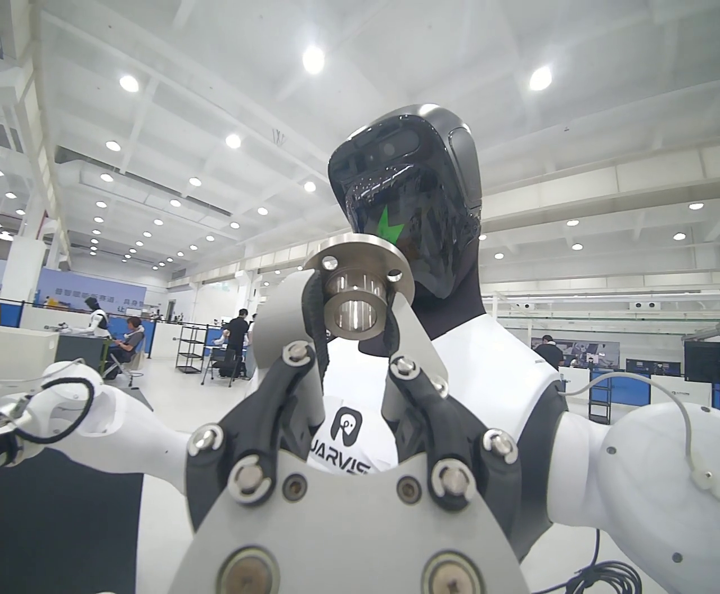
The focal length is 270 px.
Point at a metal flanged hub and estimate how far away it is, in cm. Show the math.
Position in the image: (361, 269)
Edges: (324, 298), (409, 265)
Apparent span = √((409 − 324)² + (298 − 265)²) = 91 px
True span ≈ 4.5 cm
Depth = focal length × true span ÷ apparent span = 270 × 4.5 ÷ 91 = 13.4 cm
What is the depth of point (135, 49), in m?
3.665
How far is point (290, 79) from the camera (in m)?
4.167
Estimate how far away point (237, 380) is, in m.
5.155
